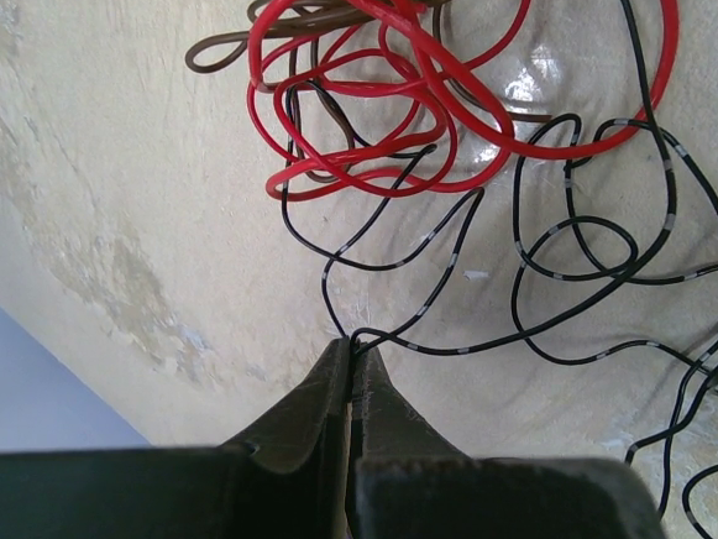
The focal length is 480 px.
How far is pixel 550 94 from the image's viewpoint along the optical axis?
11.6cm

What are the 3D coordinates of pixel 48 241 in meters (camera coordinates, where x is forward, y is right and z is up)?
(0.309, -0.195, 0.017)

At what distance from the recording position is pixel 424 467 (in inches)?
1.30

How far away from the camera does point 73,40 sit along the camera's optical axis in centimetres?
20.9

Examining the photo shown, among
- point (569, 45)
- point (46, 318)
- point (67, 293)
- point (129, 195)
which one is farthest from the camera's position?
point (46, 318)

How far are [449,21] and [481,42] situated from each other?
0.033 ft

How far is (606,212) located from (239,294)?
0.524 feet

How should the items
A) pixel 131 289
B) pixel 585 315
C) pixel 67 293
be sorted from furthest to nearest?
pixel 67 293 > pixel 131 289 > pixel 585 315

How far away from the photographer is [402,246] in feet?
0.53

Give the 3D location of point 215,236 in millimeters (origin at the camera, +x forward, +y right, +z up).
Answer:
(215, -63, 14)

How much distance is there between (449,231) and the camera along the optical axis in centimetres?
14.9

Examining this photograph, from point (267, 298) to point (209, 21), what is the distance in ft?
0.36

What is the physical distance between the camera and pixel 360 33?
137 mm

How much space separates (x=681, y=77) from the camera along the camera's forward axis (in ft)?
0.33

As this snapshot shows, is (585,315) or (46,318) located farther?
(46,318)

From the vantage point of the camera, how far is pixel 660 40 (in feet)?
0.33

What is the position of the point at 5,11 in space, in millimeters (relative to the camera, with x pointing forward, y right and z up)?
(227, -162, 118)

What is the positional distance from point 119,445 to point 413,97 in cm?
42.4

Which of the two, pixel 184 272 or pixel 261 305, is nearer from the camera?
pixel 261 305

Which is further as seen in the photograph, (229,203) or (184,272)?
(184,272)

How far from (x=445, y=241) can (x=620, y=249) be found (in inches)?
1.98

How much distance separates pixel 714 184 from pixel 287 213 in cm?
13.0

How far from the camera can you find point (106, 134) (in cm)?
22.6
